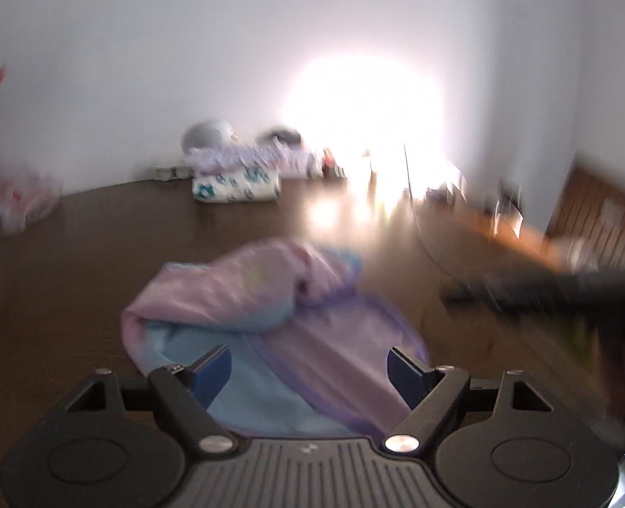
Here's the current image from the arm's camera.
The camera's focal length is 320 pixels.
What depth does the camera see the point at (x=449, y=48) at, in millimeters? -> 623 mm
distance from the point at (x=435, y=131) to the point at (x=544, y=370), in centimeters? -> 68.6 cm
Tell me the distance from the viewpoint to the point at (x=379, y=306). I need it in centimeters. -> 27.5 cm
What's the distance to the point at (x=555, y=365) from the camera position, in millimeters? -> 213 mm
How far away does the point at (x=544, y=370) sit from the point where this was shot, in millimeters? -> 210 mm
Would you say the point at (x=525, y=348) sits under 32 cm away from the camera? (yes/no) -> Yes
